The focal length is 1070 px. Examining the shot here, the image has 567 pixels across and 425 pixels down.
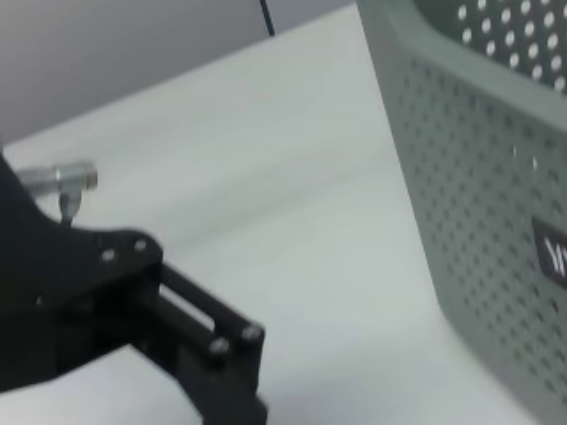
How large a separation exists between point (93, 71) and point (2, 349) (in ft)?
2.00

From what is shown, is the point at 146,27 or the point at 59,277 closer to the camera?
the point at 59,277

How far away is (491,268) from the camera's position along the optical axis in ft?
1.22

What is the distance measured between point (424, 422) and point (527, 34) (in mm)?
172

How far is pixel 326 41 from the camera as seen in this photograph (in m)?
0.78

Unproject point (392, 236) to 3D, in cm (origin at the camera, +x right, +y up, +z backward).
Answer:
(5.5, -1.2, -54.1)

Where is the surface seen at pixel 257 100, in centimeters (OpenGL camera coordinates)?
(-1.7, 7.6, -72.4)

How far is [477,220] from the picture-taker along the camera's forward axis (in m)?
0.37

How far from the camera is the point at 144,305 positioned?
1.057 ft

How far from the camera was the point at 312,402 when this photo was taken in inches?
17.72

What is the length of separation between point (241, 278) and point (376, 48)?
18.4cm

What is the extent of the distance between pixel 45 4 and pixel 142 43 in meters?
0.08

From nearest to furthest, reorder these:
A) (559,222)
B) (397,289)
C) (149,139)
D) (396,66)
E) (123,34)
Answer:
(559,222)
(396,66)
(397,289)
(149,139)
(123,34)

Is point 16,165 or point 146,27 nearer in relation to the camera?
point 16,165

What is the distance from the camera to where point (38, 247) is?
32.0cm

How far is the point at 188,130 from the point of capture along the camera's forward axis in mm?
715

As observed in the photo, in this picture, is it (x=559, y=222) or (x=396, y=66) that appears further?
(x=396, y=66)

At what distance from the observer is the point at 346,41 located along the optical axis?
0.77m

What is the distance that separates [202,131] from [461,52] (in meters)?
0.40

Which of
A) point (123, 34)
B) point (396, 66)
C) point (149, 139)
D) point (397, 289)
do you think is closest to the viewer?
point (396, 66)

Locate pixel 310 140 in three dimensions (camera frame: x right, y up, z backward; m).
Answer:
(0.017, 0.043, -0.652)

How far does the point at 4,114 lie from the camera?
876mm

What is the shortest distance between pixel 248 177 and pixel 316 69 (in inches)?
5.45
